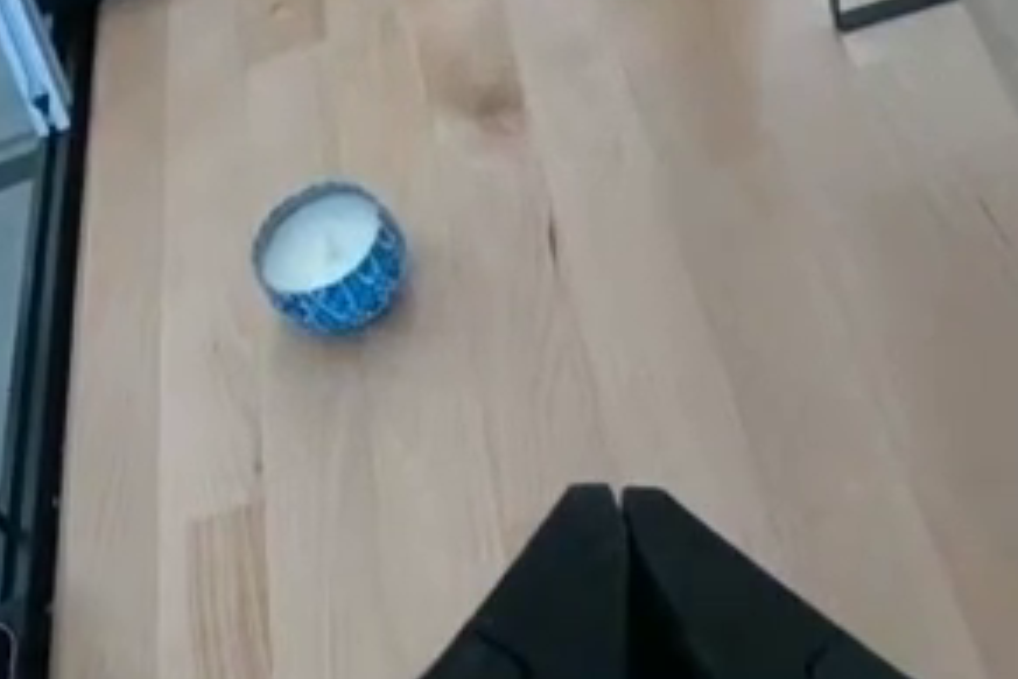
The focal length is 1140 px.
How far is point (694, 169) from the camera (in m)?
0.481
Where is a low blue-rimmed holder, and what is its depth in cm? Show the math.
Location: (327, 243)
Edge pixels: (279, 311), (383, 207)
Apparent span = √((383 - 279)² + (311 - 207)²) = 147 px
True span ≈ 6.0 cm
Distance = focal length · true span / apparent span = 1140 · 6.0 / 147 = 46.5 cm
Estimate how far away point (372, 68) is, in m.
0.574
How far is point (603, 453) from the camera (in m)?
0.423
